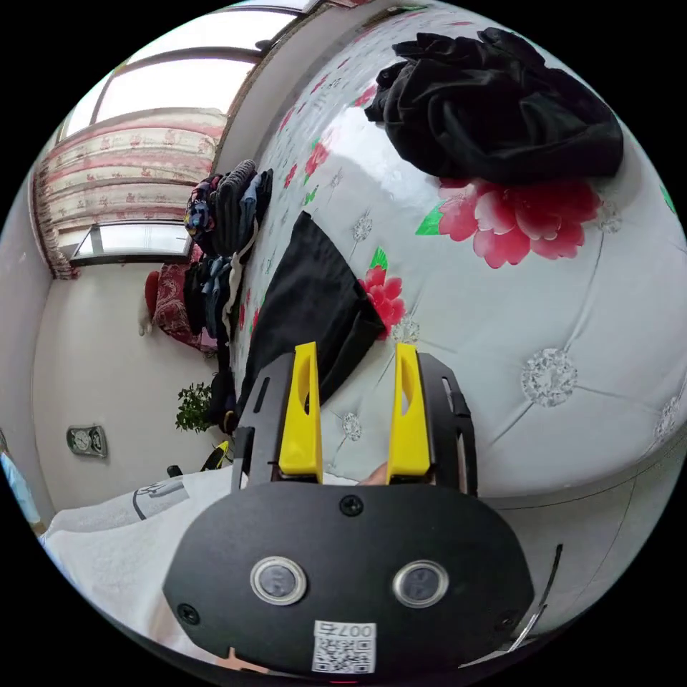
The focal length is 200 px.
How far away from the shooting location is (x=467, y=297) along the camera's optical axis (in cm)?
15.1

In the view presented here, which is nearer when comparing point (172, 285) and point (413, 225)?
point (413, 225)

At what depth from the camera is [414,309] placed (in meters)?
0.196

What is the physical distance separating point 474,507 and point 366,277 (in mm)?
255

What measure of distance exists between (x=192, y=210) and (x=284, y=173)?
0.482 m

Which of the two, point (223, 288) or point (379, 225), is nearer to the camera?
point (379, 225)

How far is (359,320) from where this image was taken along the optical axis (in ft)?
0.770

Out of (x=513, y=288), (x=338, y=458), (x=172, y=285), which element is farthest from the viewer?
(x=172, y=285)

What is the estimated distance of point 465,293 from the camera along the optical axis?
0.500 feet

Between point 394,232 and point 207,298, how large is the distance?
3.927ft

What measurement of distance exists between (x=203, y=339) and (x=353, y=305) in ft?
6.485

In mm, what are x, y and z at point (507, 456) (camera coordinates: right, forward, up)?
(132, 115, -85)

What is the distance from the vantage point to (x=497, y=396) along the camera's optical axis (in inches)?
5.09

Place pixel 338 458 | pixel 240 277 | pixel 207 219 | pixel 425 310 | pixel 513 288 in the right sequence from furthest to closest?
1. pixel 240 277
2. pixel 207 219
3. pixel 338 458
4. pixel 425 310
5. pixel 513 288

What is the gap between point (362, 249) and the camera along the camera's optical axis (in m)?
0.259

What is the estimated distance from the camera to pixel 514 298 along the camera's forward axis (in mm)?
119

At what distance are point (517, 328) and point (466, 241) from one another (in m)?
0.089

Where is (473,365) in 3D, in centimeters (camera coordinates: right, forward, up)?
(11.0, 14.7, -1.4)

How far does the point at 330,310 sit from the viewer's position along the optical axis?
1.012 ft

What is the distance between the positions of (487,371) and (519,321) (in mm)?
47

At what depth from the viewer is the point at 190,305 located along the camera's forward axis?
40.11 inches

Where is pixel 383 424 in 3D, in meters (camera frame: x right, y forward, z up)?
(0.049, 0.225, -0.089)
